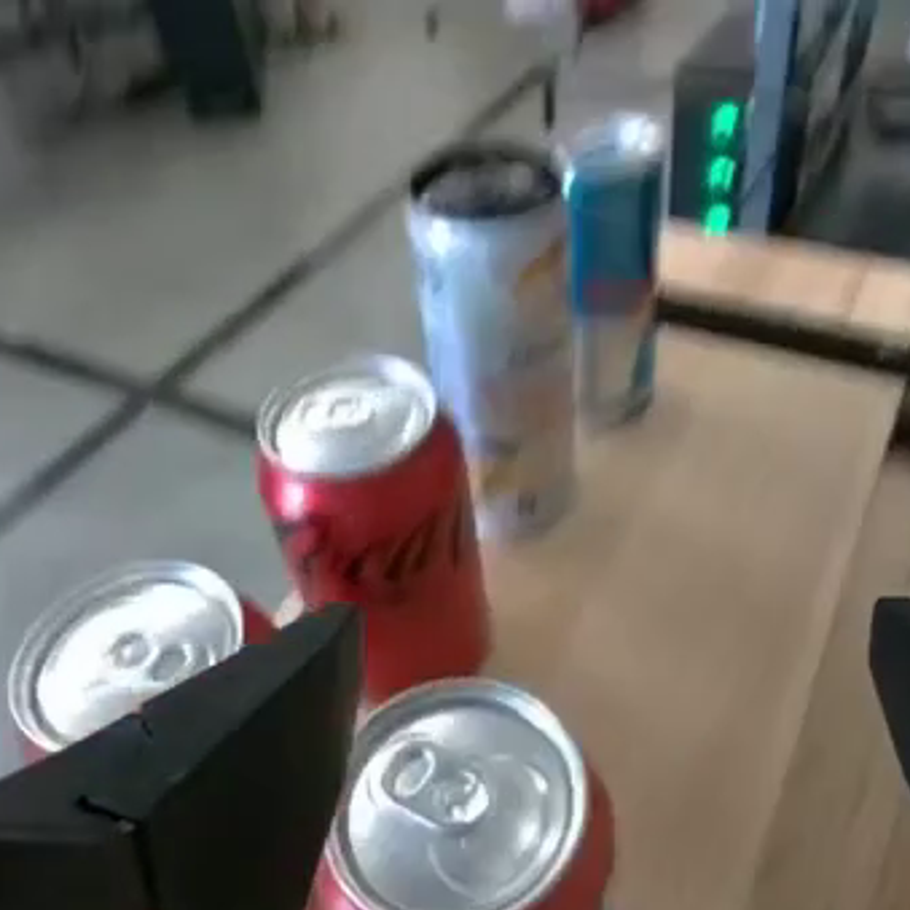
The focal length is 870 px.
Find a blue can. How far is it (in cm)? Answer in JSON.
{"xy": [613, 151], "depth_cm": 32.9}
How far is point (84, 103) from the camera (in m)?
3.322
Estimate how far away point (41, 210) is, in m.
2.709
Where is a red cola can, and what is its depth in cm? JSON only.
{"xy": [363, 471], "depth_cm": 24.0}
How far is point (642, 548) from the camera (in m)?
0.368
